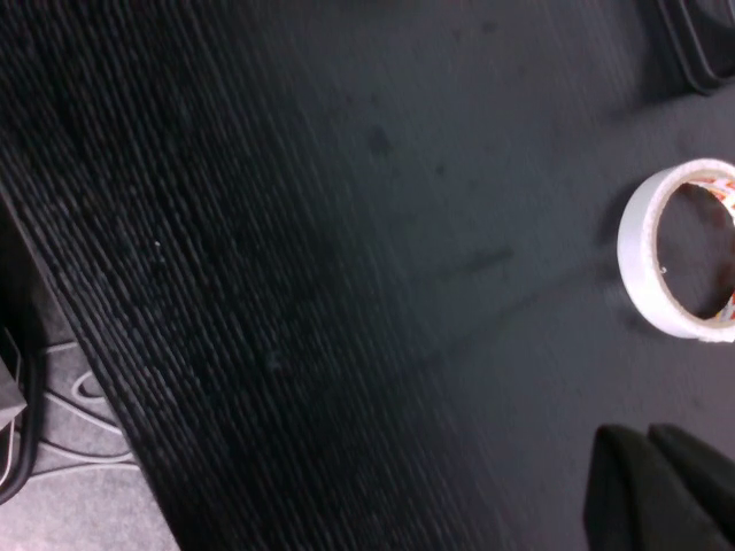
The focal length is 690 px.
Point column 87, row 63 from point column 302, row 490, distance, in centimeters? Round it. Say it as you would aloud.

Twenty centimetres

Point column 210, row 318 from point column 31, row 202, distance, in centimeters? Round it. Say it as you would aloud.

Eight centimetres

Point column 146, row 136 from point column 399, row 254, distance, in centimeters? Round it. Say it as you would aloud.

Twelve centimetres

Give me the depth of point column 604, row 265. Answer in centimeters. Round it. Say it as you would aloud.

Thirty-eight centimetres

